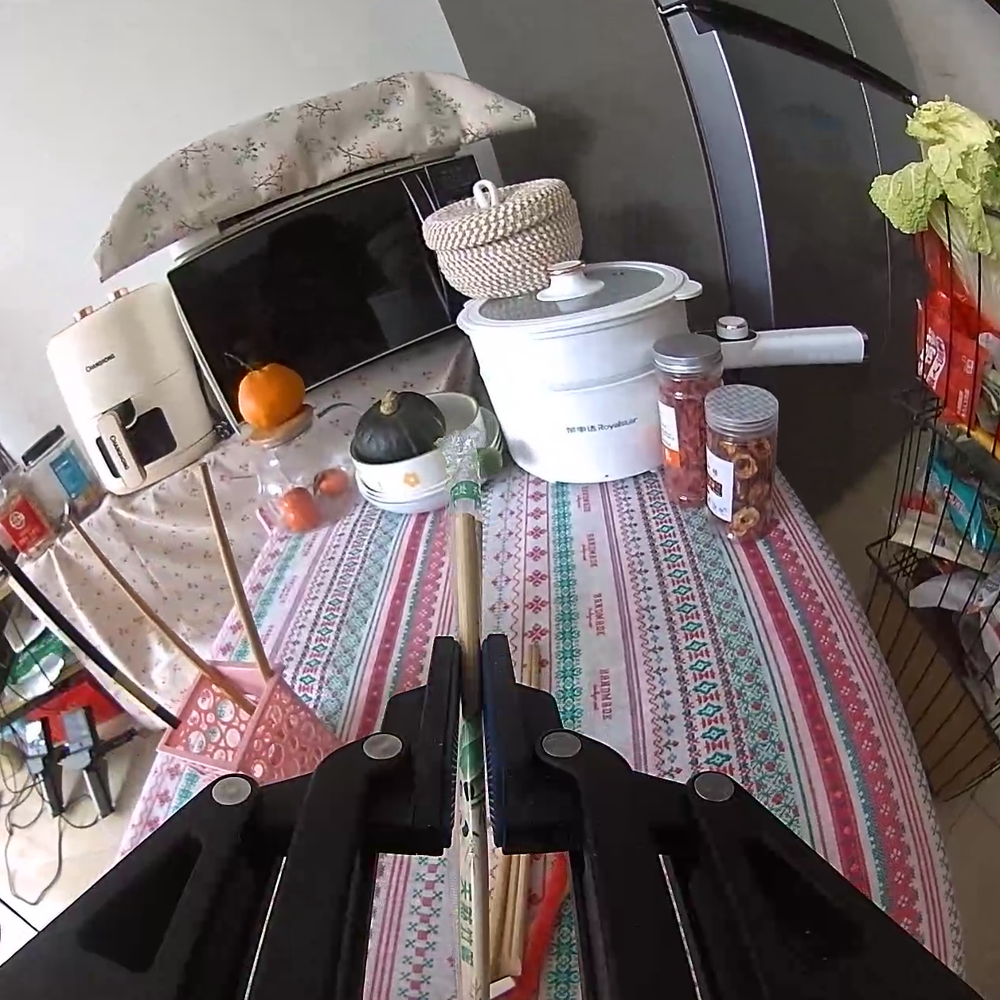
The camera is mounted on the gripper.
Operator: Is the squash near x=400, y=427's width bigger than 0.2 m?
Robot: no
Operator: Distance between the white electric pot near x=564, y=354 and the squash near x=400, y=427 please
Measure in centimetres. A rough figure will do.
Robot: 19 cm
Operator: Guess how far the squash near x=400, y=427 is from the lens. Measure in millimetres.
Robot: 486 mm
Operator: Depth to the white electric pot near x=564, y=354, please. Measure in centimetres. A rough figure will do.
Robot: 38 cm
